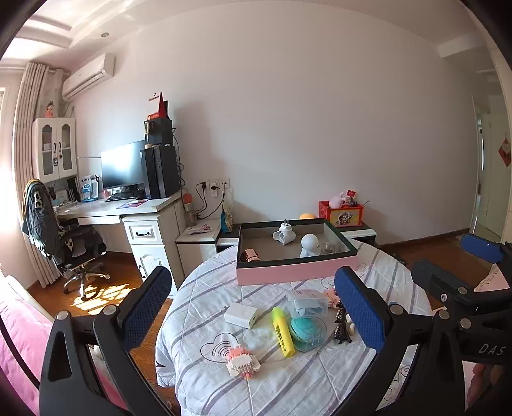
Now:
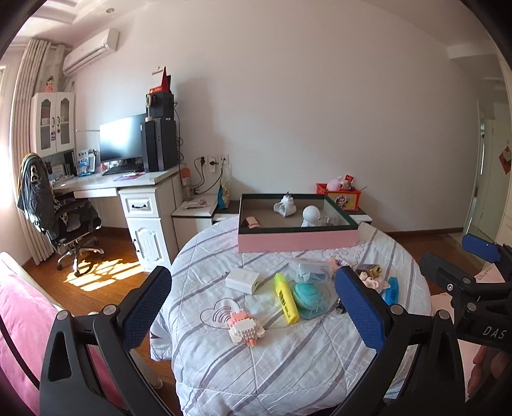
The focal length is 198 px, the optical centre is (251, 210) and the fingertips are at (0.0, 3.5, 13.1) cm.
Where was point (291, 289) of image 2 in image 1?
[288, 323]
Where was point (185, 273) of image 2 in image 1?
[186, 308]
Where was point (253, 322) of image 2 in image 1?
[249, 357]
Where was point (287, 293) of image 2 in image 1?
[283, 327]
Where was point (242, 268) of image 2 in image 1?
[240, 303]
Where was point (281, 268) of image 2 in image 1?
[279, 300]
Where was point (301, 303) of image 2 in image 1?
[297, 337]
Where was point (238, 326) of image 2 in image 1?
[235, 361]
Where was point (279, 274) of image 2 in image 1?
[277, 308]
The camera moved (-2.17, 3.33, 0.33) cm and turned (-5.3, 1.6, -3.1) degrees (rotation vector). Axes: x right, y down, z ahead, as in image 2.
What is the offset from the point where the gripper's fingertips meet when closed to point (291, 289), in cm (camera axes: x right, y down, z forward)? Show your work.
Match in image 1: (288, 323)
Lens distortion: too large to triangulate
Depth by eye ~ 29.8 cm
Right of the camera ~ 6.5 cm
Down from the camera ~ 12.7 cm
From the fingertips = (right, down, depth) - fingertips = (6.5, 12.7, 29.8) - (0.0, 3.5, 13.1) = (6.5, 9.2, 16.7) cm
Between the fingers? no
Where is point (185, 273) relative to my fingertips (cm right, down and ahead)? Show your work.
Match in image 1: (186, 308)
Lens distortion: too large to triangulate
Depth by eye ~ 34.9 cm
Right of the camera ~ -12.6 cm
Down from the camera ~ 12.0 cm
From the fingertips = (right, down, depth) - fingertips = (-12.6, 12.0, 34.9) - (0.0, 3.5, 13.1) = (-12.6, 8.5, 21.8) cm
Between the fingers? no
